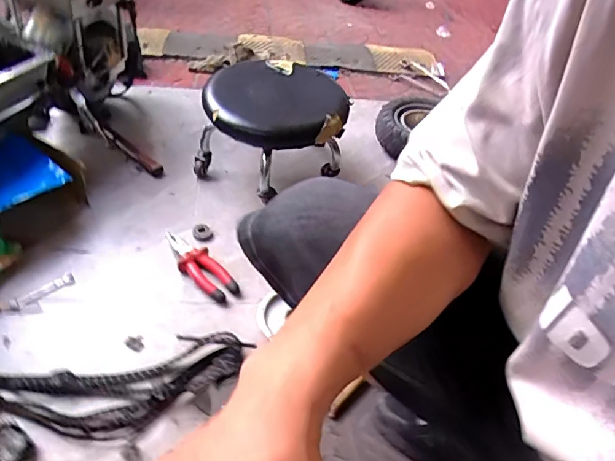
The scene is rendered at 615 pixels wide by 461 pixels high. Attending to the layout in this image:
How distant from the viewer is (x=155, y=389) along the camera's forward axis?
69.4 centimetres

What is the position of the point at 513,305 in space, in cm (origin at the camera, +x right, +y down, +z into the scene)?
(15.7, 5.7, 35.2)

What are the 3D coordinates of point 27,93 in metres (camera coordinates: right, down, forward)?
(-0.567, -0.277, 0.937)

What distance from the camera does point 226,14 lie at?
211.0cm

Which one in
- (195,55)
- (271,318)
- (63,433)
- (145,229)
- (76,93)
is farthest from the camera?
(195,55)

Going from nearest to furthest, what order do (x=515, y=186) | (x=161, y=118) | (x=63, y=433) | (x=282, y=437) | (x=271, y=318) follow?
1. (x=282, y=437)
2. (x=515, y=186)
3. (x=63, y=433)
4. (x=271, y=318)
5. (x=161, y=118)

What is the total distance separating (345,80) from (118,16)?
2.465 ft

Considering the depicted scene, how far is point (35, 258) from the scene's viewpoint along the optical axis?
87.7 cm

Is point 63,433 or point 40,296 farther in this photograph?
point 40,296

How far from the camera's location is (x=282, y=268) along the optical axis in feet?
1.47

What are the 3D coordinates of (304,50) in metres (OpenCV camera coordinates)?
(-0.012, -0.655, 1.718)

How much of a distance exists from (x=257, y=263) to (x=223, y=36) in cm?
169.6

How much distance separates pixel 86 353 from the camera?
0.74 metres

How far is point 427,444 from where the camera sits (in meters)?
0.61

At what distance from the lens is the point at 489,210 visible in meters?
0.32

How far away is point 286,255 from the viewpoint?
1.450ft

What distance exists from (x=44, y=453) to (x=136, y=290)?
299 mm

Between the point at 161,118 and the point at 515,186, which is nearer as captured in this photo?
the point at 515,186

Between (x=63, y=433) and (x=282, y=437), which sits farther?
(x=63, y=433)

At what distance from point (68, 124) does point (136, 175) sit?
28.8cm

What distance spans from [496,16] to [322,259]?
2484 mm

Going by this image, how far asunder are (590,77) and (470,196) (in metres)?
0.10

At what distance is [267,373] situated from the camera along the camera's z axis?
0.26m
